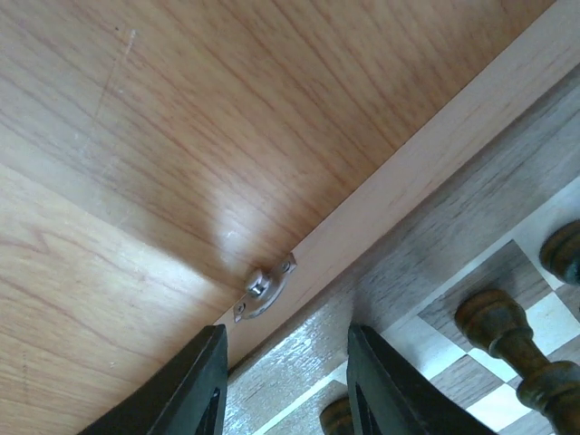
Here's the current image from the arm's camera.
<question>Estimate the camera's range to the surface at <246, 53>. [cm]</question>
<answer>roughly 8 cm</answer>
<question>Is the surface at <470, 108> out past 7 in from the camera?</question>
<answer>no</answer>
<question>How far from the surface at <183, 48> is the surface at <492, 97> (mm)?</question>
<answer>roughly 70 mm</answer>
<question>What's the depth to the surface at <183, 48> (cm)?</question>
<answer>roughly 7 cm</answer>
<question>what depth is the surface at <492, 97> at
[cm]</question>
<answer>roughly 8 cm</answer>
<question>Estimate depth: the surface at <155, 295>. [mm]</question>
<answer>roughly 105 mm</answer>
